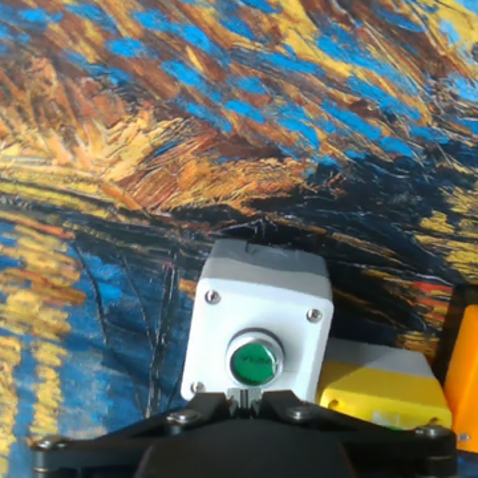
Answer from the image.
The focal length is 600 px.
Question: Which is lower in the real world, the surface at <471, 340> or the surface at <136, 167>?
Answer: the surface at <136, 167>

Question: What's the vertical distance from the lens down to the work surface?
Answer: roughly 0.348 m

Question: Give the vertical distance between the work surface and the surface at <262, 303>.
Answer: roughly 0.067 m

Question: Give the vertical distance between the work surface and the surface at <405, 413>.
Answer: roughly 0.066 m

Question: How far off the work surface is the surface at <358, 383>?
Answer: roughly 0.051 m

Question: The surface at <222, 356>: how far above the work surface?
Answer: roughly 0.070 m

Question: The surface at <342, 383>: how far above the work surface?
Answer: roughly 0.053 m

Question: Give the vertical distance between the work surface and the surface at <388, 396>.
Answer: roughly 0.060 m

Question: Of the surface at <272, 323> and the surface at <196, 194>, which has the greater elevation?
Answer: the surface at <272, 323>

